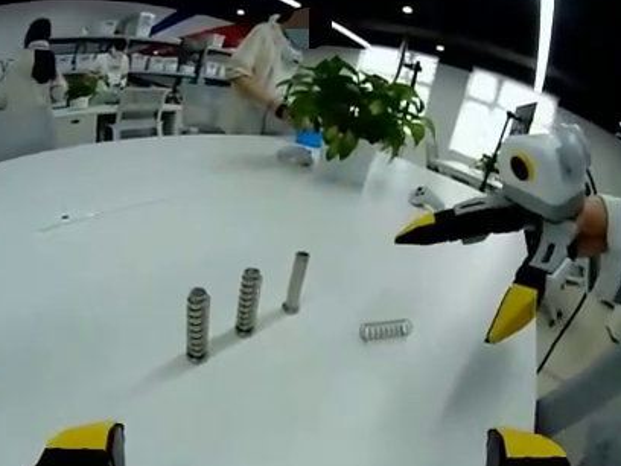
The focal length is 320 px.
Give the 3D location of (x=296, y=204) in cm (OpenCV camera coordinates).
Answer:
(-2.6, -5.2, 58.9)

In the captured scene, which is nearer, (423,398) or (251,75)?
(423,398)

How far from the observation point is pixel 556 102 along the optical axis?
3.802 metres

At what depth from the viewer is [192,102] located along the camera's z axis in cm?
248.5

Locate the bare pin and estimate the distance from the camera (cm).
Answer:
(296,284), 28.0 cm

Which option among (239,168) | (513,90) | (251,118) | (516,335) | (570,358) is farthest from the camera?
(513,90)

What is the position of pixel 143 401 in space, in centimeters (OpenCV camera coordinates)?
(-10.8, 10.3, 16.5)

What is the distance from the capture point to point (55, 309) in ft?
0.693

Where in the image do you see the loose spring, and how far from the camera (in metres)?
(384,329), 0.284 metres

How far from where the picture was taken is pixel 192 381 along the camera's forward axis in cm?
19.2

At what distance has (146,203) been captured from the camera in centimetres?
46.3

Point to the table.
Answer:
(20, 300)

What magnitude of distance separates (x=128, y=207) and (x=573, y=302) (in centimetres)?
391.0

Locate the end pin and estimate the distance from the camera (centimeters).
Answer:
[198,323], 19.5 centimeters

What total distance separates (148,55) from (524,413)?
6.305 meters

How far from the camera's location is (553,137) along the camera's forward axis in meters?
0.212

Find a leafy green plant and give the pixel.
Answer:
[353, 104]

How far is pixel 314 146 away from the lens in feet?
4.721

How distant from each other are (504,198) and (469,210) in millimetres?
40

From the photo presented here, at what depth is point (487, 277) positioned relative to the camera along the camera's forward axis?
1.595 feet

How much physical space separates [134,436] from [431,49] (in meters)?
6.174

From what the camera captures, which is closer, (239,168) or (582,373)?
(582,373)
